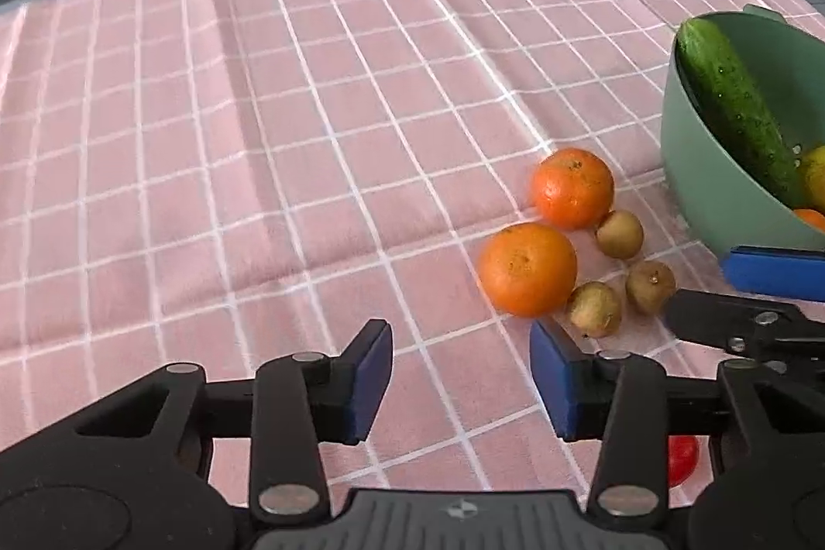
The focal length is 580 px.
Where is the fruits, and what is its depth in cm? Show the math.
Position in the image: (528, 270)
Edge pixels: (479, 281), (577, 259)
Apparent size = sqrt((577 - 479)^2 + (281 - 259)^2) = 100 px
Physical size ≈ 4.6 cm
Distance from the camera = focal length * physical size / apparent size = 580 * 4.6 / 100 = 26.7 cm
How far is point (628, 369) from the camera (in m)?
0.102
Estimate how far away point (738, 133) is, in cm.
29.7
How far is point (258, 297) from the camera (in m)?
0.261
